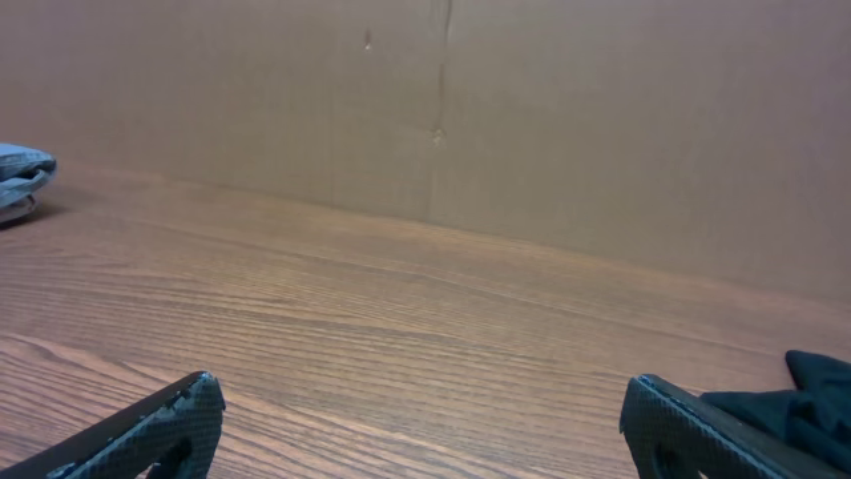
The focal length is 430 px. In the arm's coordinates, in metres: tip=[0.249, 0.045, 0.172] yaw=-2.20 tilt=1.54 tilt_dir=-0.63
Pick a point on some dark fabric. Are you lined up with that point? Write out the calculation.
Dark fabric: pixel (805, 414)
Spot straight below the gripper: below the image
Gap right in the image ≈ 0.305 m
Gap up in the image ≈ 0.162 m
Image right, in the arm's axes = (cos(yaw), sin(yaw)) = (cos(-2.20), sin(-2.20)) = (-0.589, -0.808)
Image up, in the arm's axes = (-sin(yaw), cos(yaw)) = (0.808, -0.589)
Move = gap right · image right + gap up · image up = 0.305 · (-0.589, -0.808) + 0.162 · (0.808, -0.589) = (-0.049, -0.342) m
Goal = tip + move = (0.249, 0.045) + (-0.049, -0.342) = (0.200, -0.297) m
Length of the move = √((-0.049)² + (-0.342)²) = 0.345 m
Lined up (within 0.02 m)? 0.345 ≥ 0.02, so no
